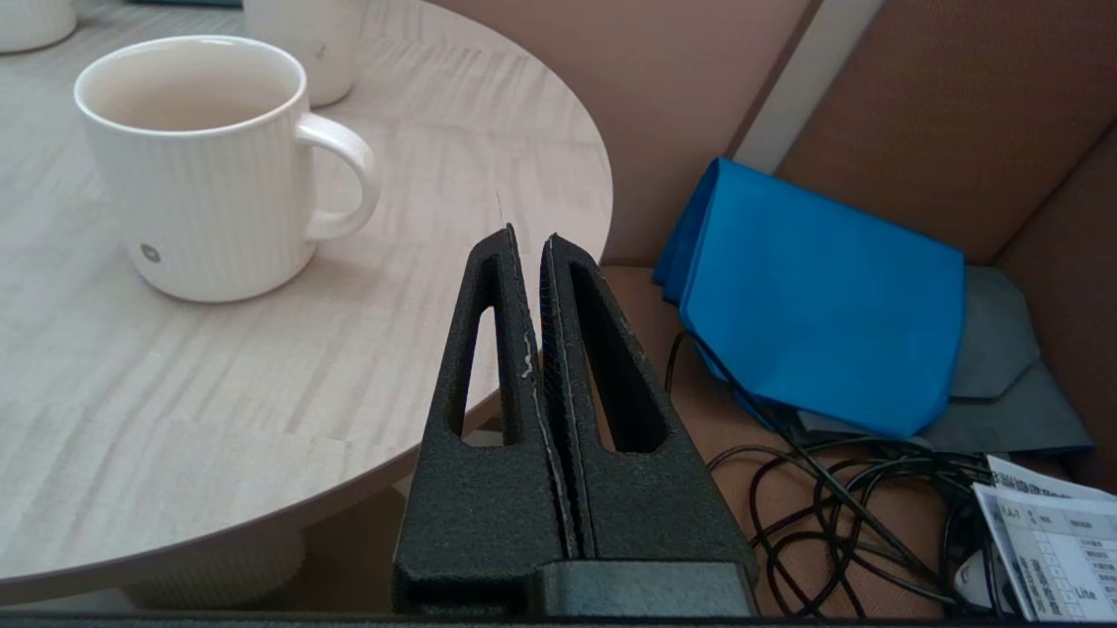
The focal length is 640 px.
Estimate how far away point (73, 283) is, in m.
0.29
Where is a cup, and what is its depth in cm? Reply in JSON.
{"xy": [197, 165], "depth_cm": 24.0}
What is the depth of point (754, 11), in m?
0.63
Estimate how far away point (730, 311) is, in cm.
61.8
